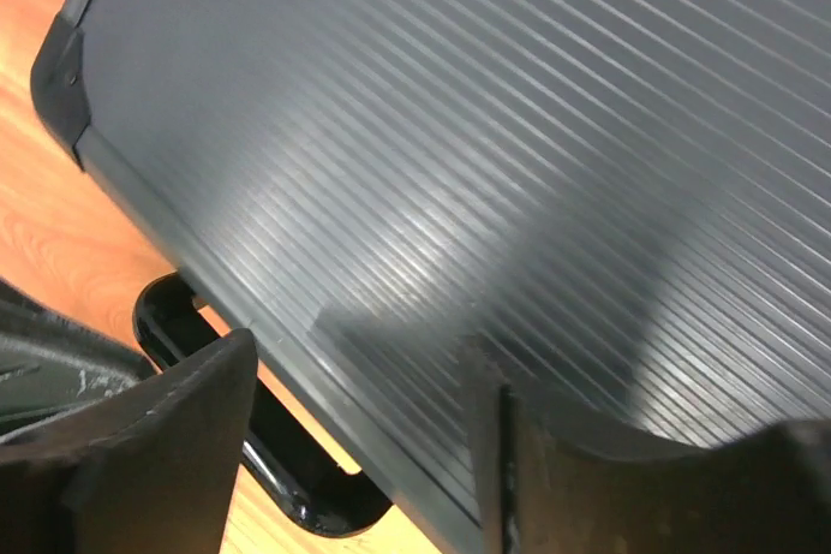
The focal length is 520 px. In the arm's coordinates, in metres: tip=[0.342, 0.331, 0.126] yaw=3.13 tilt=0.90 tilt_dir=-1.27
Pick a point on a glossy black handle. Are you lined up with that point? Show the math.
Glossy black handle: pixel (334, 502)
Going straight down, the gripper lands at: (374, 336)
Error right in the image ≈ -0.019 m
Error up in the image ≈ -0.059 m
Image right, in the arm's axes = (cos(yaw), sin(yaw)) = (cos(3.13), sin(3.13)) = (-1.000, 0.012)
Image up, in the arm's axes = (-sin(yaw), cos(yaw)) = (-0.012, -1.000)
Move = error right * image right + error up * image up = -0.019 * (-1.000, 0.012) + (-0.059) * (-0.012, -1.000) = (0.020, 0.059) m
Target = tip + move = (0.342, 0.331) + (0.020, 0.059) = (0.362, 0.390) m
Distance to move = sqrt(0.020^2 + 0.059^2) = 0.062 m
Lined up (within 0.02 m)? 0.062 >= 0.02, so no
